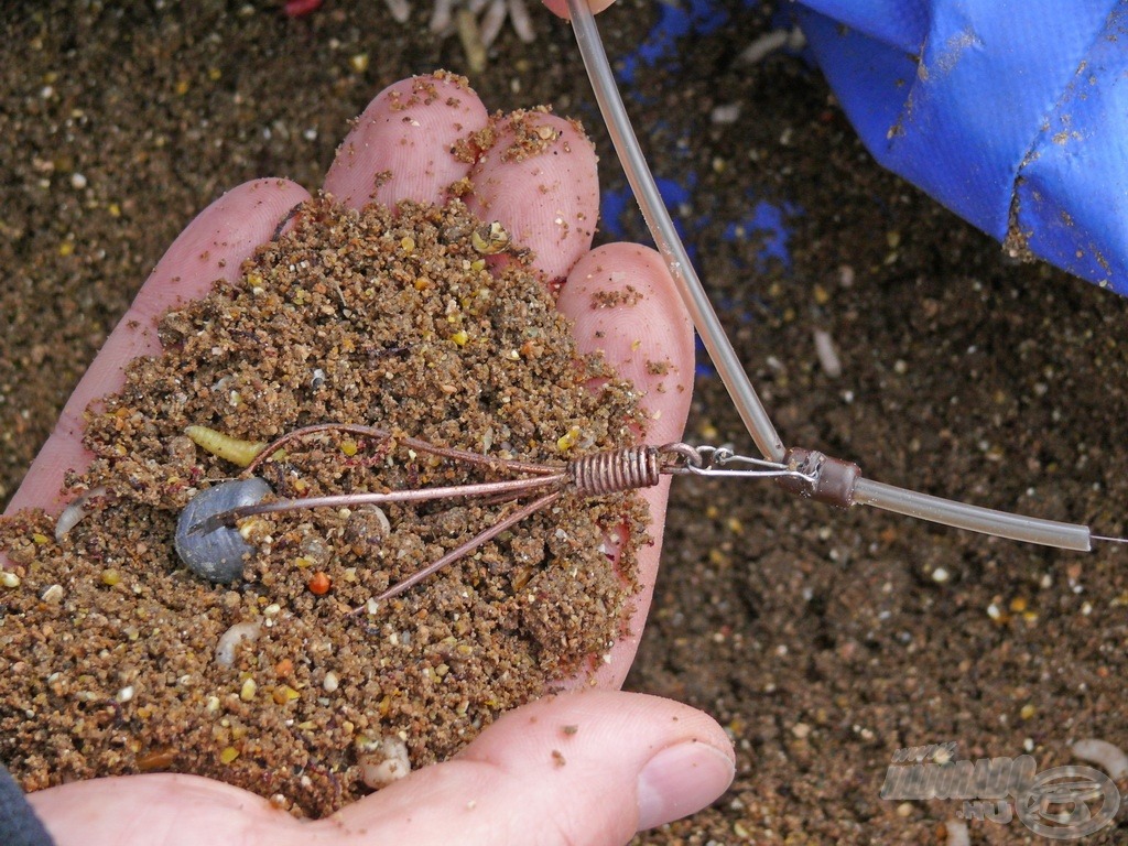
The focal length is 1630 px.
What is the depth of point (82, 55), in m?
0.297
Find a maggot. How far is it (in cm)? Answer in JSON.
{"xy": [226, 444], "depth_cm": 23.5}
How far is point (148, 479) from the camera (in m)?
0.232
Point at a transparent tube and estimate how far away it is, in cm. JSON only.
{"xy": [974, 517], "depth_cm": 23.4}
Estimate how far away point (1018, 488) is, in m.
0.285
